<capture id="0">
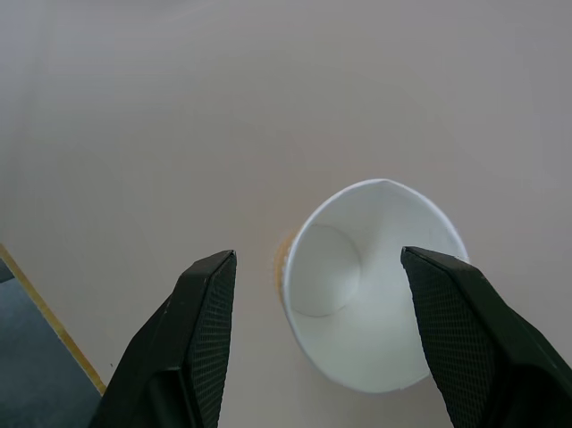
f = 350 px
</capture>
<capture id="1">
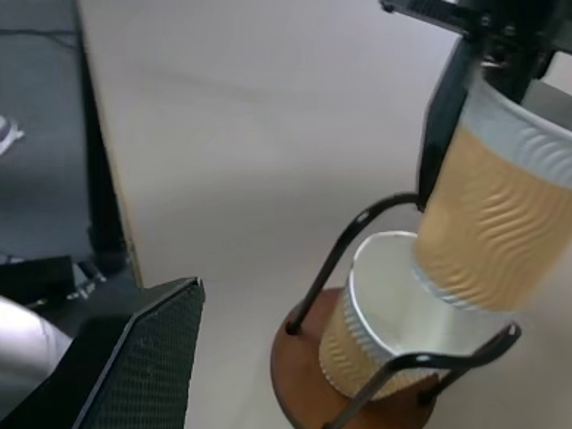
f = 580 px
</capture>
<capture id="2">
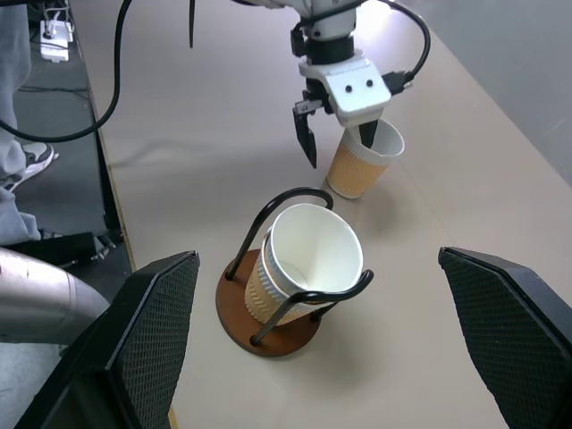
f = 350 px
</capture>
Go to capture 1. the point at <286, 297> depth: 14.6 inches.
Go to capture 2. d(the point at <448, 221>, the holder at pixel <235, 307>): 12.8 inches.
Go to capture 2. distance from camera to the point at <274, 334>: 12.6 inches.
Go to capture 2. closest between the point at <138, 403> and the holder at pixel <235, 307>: The point at <138, 403>.
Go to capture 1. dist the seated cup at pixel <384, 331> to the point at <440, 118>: 4.0 inches.
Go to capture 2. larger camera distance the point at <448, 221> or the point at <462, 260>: The point at <448, 221>.
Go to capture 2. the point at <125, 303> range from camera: 2.8 inches.
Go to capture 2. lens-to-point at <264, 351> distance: 12.2 inches.
